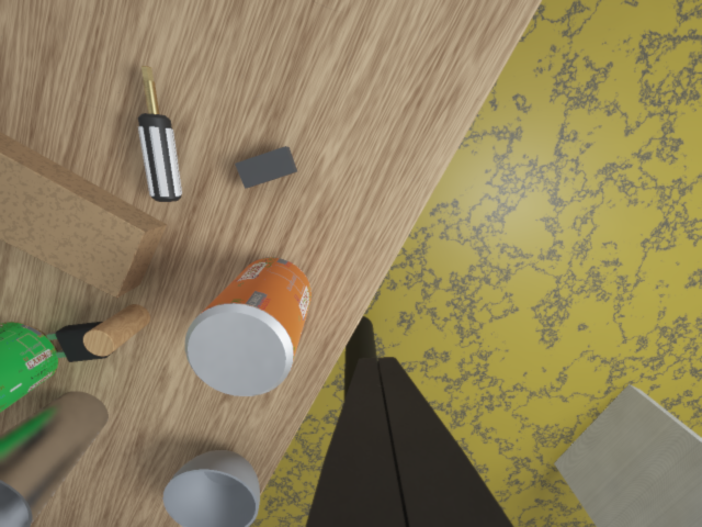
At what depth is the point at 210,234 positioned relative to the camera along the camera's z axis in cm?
29.2

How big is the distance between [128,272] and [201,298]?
0.218ft

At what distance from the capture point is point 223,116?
260 mm

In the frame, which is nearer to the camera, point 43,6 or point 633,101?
point 43,6

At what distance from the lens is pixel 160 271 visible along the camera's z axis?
0.999 ft

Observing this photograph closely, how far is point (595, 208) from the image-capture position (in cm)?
89.3

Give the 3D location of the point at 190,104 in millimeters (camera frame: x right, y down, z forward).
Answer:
(-135, -133, 258)

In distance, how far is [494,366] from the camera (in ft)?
3.494

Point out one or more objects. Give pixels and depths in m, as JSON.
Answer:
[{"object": "cylinder", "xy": [116, 329], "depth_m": 0.277}, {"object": "block", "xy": [267, 167], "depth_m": 0.259}, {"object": "screwdriver", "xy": [158, 147], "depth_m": 0.246}, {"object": "box", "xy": [72, 222], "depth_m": 0.255}, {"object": "bowl", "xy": [214, 492], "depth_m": 0.385}, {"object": "plug", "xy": [75, 343], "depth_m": 0.310}]

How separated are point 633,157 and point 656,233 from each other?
251 millimetres

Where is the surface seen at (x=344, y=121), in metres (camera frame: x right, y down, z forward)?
(-0.005, -0.121, 0.261)

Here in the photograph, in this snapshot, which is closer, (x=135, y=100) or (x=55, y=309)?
(x=135, y=100)

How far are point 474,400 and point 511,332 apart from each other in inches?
11.60

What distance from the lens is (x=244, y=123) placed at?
262 millimetres

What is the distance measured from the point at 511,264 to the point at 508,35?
819 mm

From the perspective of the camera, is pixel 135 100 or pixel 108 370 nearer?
pixel 135 100

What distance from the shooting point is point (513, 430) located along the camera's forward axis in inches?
45.49

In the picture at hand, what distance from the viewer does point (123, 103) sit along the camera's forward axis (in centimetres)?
25.7
